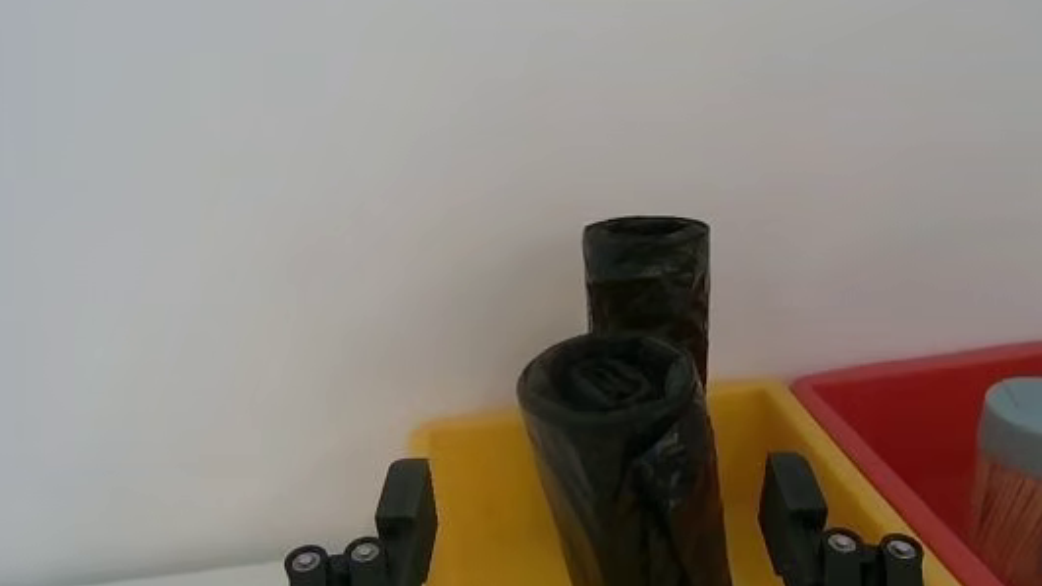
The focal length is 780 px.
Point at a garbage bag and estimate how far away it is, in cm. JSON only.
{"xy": [628, 465], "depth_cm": 16.0}
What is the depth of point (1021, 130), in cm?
36.6
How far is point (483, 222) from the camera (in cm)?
33.3
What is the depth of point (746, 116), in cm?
33.7
